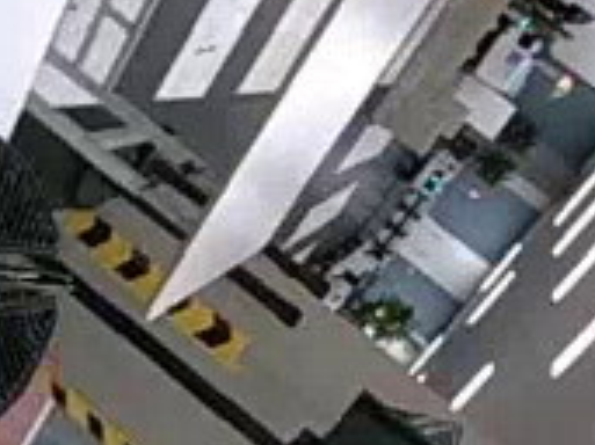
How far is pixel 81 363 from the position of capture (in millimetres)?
2807

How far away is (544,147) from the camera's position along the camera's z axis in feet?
43.312

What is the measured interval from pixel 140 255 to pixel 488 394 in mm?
6197

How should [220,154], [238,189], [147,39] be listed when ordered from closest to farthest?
[238,189]
[147,39]
[220,154]

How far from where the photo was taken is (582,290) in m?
7.822

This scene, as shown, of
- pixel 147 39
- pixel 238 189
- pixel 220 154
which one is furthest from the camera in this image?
pixel 220 154

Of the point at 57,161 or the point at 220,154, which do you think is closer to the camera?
the point at 57,161

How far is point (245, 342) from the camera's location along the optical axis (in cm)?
266.5

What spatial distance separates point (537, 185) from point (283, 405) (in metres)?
11.572

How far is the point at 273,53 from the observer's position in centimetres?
339.2

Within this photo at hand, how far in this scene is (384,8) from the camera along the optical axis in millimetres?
1364

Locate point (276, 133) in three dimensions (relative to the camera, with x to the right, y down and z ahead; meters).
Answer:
(-0.035, -0.150, 1.307)

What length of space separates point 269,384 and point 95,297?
96.7 centimetres

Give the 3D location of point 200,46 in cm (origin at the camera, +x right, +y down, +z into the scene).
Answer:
(-34.7, -62.4, 274.9)

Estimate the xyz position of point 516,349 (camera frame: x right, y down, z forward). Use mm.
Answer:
(2540, 1479, 8652)

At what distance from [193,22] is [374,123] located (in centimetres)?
430.6

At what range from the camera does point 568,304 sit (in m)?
8.020

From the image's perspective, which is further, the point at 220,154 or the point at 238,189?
the point at 220,154

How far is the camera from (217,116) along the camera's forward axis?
3356 millimetres

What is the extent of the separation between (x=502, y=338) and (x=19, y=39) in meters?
9.598

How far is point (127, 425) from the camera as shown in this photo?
2.797 metres

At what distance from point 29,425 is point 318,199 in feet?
13.767

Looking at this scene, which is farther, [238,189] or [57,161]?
[57,161]
